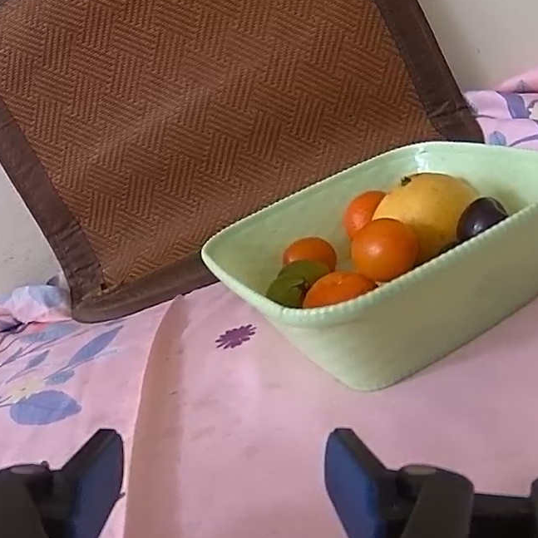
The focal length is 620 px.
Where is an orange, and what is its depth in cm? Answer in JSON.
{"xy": [385, 248], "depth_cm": 27.7}
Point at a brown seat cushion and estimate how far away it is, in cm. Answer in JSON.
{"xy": [219, 37], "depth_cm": 48.5}
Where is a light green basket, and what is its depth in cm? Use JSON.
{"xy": [371, 342], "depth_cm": 24.6}
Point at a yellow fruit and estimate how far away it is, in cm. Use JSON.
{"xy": [431, 203], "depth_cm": 28.9}
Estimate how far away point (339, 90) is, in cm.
49.4
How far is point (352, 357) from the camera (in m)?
0.255
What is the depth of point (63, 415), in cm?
36.5
